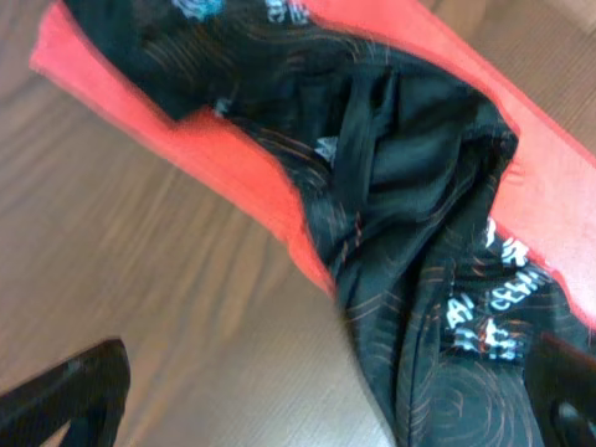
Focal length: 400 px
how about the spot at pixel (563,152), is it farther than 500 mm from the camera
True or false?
false

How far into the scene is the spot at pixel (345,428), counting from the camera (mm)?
293 mm

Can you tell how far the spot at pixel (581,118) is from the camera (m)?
0.307 m

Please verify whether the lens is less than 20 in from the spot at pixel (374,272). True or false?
true

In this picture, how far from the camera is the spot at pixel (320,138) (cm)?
30.4 cm

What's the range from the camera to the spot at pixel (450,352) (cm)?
28.8 cm

